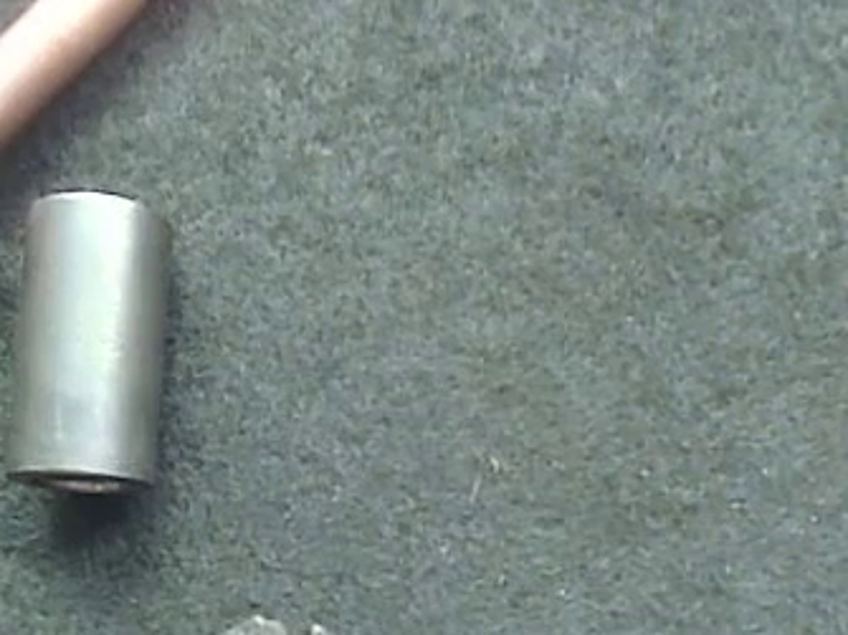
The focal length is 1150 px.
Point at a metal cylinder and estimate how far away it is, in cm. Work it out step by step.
Pixel: (89, 340)
Endpoints: (81, 489), (101, 194)
Apparent span = √((101 − 81)² + (489 − 194)²) = 296 px
Physical span ≈ 3.7 cm
Distance = focal length × physical span / apparent span = 1150 × 3.7 / 296 = 14.4 cm
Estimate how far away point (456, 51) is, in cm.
15.4
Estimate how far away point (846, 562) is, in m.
0.135
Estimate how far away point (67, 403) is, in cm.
14.2
